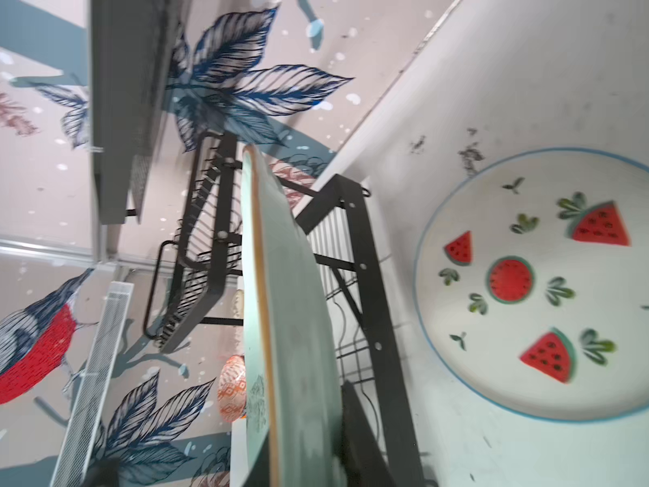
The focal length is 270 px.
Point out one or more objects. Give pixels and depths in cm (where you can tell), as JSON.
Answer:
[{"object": "orange patterned bowl", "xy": [232, 388], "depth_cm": 58.1}, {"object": "cream watermelon plate", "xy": [563, 286], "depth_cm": 21.8}, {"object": "dish rack", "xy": [365, 261], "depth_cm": 36.9}, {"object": "pale mint plate", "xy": [289, 303]}]

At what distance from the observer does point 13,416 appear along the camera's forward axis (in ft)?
1.966

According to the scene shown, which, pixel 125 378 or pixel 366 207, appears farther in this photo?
pixel 125 378

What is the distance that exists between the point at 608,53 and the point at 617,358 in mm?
236

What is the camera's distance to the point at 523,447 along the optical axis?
0.779ft

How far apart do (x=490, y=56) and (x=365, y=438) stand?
412mm

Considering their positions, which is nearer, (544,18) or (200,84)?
(544,18)

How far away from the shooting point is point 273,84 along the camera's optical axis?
1.622ft

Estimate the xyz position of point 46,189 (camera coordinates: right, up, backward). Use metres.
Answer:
(-0.637, 0.116, -0.610)

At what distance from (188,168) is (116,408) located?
61.3 centimetres

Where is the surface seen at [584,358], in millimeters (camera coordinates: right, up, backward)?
(185, -77, -199)

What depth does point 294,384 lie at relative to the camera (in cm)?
6.9

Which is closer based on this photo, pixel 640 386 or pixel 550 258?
pixel 640 386

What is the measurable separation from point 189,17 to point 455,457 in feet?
2.056

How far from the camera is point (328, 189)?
1.510ft

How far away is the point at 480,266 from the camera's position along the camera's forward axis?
274mm

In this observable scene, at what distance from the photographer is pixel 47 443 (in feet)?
2.001

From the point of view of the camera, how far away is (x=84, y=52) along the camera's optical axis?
0.416 metres
